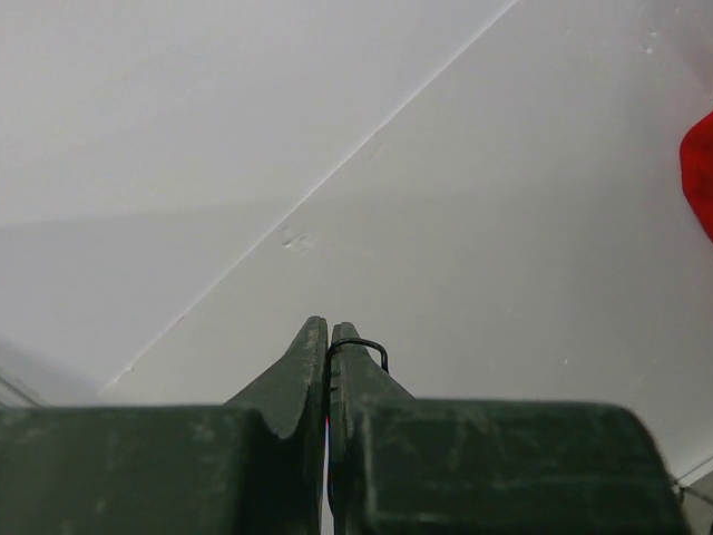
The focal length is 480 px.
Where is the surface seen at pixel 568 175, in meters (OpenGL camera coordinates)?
(0.222, 0.096, -0.513)

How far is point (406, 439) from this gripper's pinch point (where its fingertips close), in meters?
0.117

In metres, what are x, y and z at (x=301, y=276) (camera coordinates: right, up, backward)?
(-0.062, -0.011, -0.531)

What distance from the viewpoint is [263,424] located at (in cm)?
4.1

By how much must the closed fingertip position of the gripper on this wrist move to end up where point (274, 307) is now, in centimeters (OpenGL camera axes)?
(-8.4, -2.6, -39.0)

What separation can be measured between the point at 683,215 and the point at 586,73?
0.191 metres

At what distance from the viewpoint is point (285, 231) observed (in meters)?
0.515

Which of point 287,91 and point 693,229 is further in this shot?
point 693,229

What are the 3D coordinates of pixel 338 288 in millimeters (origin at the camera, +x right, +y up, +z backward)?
(-21, -23, -537)

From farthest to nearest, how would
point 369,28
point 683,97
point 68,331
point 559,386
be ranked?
1. point 559,386
2. point 68,331
3. point 683,97
4. point 369,28

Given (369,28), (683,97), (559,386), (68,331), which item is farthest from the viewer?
(559,386)

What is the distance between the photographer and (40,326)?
525 millimetres

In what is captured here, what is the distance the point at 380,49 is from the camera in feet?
1.535

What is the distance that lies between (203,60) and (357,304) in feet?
0.974

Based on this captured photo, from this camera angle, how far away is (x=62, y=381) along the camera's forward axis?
1.793 ft

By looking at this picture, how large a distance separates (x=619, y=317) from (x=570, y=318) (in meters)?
0.057

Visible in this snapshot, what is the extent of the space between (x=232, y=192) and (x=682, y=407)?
59.6 centimetres

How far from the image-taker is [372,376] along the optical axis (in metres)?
0.098

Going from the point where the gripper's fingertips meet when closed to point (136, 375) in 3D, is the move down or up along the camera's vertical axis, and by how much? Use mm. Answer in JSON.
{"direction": "down", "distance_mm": 108}

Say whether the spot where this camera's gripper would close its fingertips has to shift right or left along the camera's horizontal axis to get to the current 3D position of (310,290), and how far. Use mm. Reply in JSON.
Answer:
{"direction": "left", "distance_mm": 43}

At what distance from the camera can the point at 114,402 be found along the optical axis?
559 mm

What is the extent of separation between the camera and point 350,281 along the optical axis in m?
0.536

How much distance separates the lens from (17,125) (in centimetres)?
46.4

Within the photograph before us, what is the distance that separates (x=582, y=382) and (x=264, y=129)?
46.9 cm

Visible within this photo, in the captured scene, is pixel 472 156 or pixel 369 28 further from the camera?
pixel 472 156

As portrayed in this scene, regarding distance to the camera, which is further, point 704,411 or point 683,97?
point 704,411

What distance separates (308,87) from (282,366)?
0.422 metres
